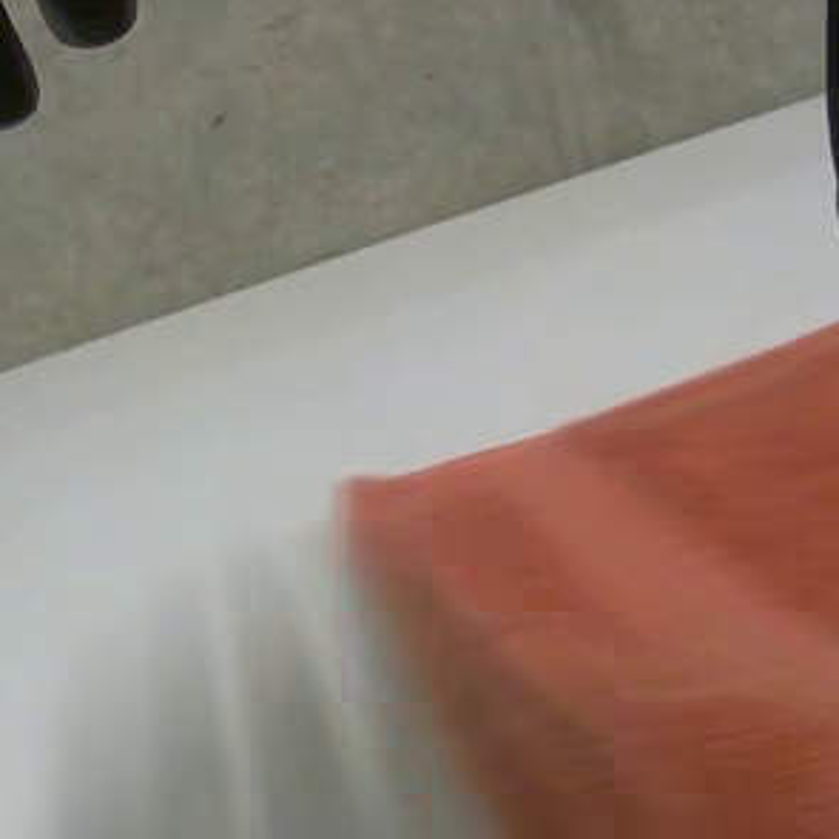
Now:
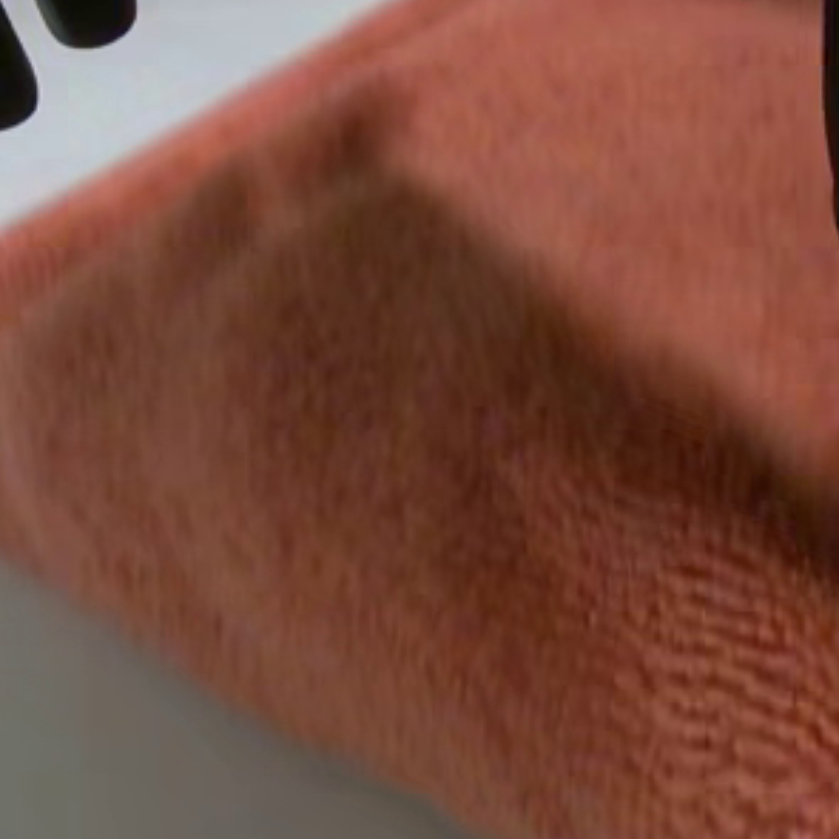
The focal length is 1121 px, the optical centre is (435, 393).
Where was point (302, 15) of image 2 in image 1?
[728, 234]
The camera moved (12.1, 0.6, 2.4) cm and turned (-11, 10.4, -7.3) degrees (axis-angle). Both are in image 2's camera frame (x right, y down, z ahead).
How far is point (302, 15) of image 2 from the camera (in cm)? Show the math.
Same point in image 1: (728, 234)
Lens distortion: small
Without the rotation = (728, 234) rotated by (11, -10.4, 7.3) degrees = (558, 41)
Parallax in x = 558 - 302 = 256 px
Pixels from centre = 558 - 435 = 123 px
Depth = (focal length · move right - pixels from centre · move ahead) / parallax = (1121 · 12.1 - 123 · 2.4) / 256 = (13564.1 - 295.2) / 256 = 13268.9 / 256 = 51.8 cm
